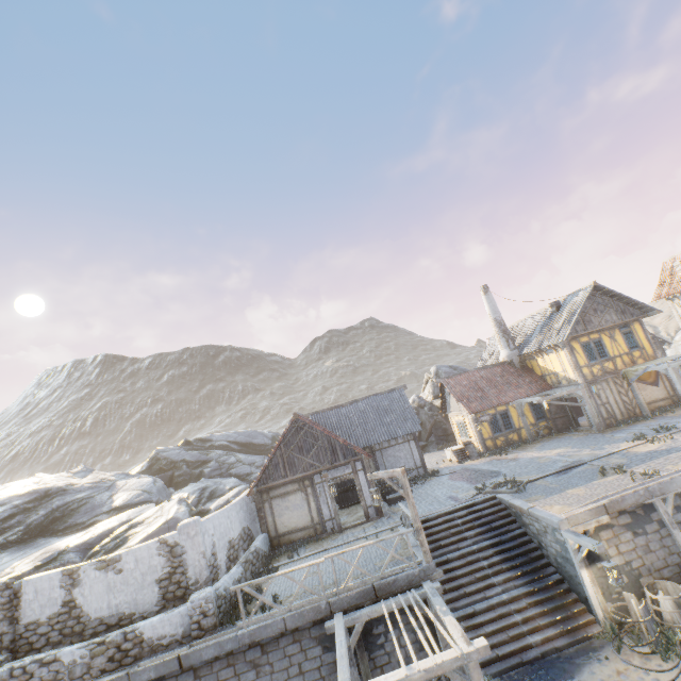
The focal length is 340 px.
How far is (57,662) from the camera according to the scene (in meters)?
10.1

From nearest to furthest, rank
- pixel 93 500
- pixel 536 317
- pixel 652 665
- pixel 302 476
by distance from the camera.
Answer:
pixel 652 665 → pixel 302 476 → pixel 93 500 → pixel 536 317

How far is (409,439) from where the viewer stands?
74.9ft

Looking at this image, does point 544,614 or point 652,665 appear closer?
point 652,665

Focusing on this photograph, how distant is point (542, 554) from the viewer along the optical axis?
1277 cm

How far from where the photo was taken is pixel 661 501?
462 inches

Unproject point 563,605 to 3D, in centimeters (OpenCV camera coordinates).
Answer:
(740, 881, 1130)

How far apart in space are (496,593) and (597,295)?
19.8 metres

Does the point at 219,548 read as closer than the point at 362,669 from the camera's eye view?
No

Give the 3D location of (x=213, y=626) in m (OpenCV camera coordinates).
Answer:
(-3.90, 8.76, 10.45)

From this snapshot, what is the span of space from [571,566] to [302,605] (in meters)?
8.89

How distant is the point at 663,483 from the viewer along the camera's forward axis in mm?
11836

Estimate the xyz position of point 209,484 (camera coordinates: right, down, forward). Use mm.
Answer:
(-10342, 11347, 26797)

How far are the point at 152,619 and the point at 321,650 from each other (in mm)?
5294

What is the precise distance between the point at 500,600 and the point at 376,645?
4639 mm

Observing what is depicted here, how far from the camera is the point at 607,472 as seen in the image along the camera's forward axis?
1422 centimetres

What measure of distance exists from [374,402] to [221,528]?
526 inches

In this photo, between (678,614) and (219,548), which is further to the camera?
(219,548)

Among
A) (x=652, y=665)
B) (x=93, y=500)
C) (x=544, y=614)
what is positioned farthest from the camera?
(x=93, y=500)

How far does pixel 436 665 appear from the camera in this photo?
23.6ft

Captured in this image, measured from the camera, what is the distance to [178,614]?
34.5 feet

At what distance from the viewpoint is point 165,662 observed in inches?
391

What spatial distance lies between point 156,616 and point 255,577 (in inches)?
152
